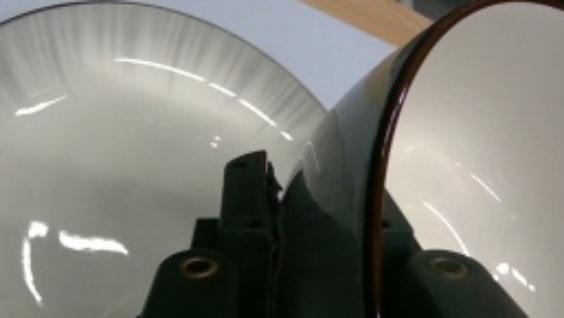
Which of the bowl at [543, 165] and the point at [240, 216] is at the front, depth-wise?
point at [240, 216]
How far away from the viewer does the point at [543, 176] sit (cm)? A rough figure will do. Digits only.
15
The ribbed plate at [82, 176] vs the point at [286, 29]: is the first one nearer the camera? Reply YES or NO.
YES
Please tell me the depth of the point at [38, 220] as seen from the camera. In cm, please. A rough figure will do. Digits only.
16
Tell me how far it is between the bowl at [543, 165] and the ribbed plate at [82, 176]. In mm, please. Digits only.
160
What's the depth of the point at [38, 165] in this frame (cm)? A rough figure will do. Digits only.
17
